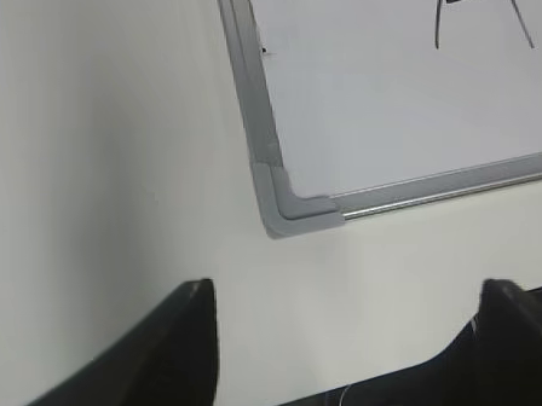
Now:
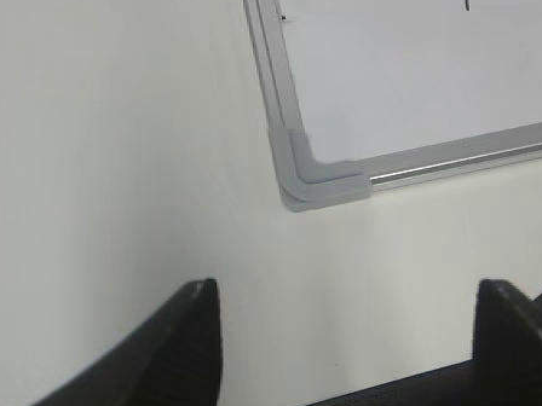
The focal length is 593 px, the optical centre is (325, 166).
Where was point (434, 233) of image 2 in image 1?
[397, 261]
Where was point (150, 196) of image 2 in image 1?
[142, 225]
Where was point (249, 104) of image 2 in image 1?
[232, 136]
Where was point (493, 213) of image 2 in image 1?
[447, 243]
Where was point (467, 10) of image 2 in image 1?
[436, 48]
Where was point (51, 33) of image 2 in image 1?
[33, 56]
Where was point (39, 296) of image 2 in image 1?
[45, 318]
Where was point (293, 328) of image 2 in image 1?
[273, 345]
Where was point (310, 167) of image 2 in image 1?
[289, 202]
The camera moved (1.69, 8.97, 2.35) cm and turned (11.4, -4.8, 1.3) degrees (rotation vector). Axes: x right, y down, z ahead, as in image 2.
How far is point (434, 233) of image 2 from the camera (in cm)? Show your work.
Match in image 1: (397, 261)
Lens distortion: small
With the camera's turn undone = (397, 261) rotated by (-11.4, 4.8, -1.3) degrees = (457, 388)
Disparity in y = 388 - 233 = 155 px
Pixels from centre = 388 - 166 = 222 px
Depth = (focal length * move down - pixels from centre * move ahead) / disparity = (593 * 8.97 - 222 * 2.35) / 155 = (5319.21 - 521.7) / 155 = 4797.51 / 155 = 31.0 cm
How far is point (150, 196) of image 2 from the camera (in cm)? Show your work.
Match in image 1: (142, 225)
Lens distortion: small
With the camera's turn undone = (142, 225) rotated by (-11.4, 4.8, -1.3) degrees = (192, 349)
Disparity in y = 349 - 196 = 153 px
Pixels from centre = 349 - 166 = 183 px
Depth = (focal length * move down - pixels from centre * move ahead) / disparity = (593 * 8.97 - 183 * 2.35) / 153 = (5319.21 - 430.05) / 153 = 4889.16 / 153 = 32.0 cm
